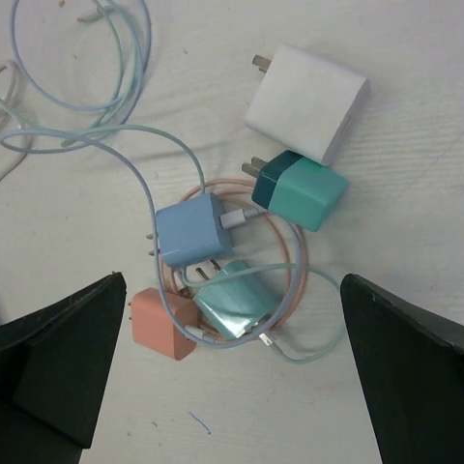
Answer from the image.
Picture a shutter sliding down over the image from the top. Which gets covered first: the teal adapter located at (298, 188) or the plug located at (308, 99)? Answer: The plug.
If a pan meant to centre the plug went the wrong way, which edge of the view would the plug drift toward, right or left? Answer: Right.
